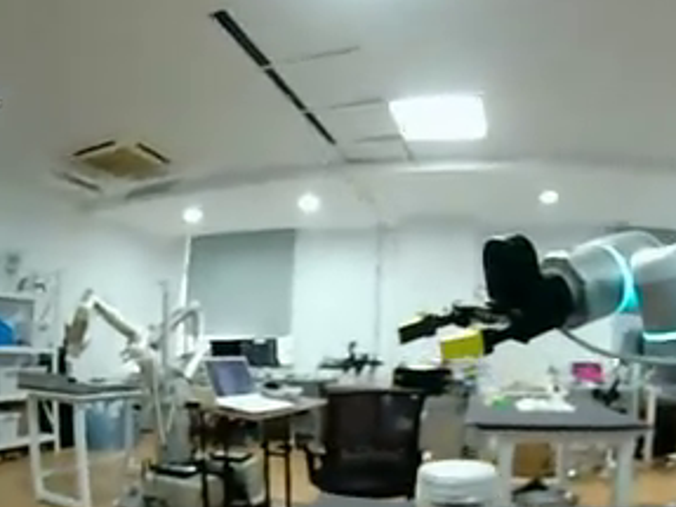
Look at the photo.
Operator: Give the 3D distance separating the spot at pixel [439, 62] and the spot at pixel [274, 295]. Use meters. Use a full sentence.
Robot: Taking depth into account, the spot at pixel [439, 62] and the spot at pixel [274, 295] are 2.70 meters apart.
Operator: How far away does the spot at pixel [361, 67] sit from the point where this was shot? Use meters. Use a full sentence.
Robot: The spot at pixel [361, 67] is at a depth of 2.21 meters.
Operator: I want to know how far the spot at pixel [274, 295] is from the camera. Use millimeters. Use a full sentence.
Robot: In camera coordinates, the spot at pixel [274, 295] has a depth of 4312 millimeters.
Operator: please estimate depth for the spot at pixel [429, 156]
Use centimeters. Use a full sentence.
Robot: From the viewpoint of this photo, the spot at pixel [429, 156] is 309 centimeters away.
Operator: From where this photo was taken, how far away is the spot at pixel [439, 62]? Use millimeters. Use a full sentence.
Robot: The spot at pixel [439, 62] is at a depth of 2122 millimeters.
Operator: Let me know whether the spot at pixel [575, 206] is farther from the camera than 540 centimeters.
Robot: No
